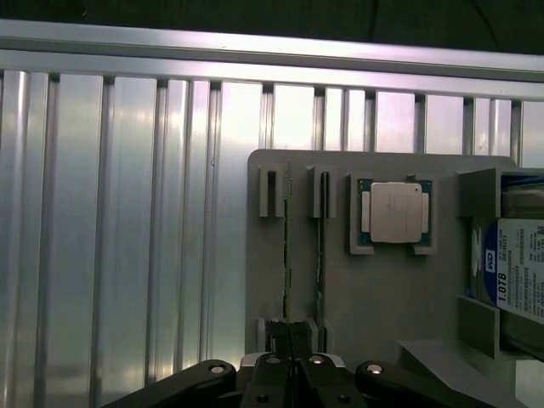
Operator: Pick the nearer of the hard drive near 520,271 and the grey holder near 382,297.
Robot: the hard drive
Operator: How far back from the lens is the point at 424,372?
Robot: around 21.8cm
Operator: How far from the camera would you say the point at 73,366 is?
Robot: around 24.4cm
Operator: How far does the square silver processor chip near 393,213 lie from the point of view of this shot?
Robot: around 23.7cm
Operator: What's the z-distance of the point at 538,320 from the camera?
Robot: around 18.9cm
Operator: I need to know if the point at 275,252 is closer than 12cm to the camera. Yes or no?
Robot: no
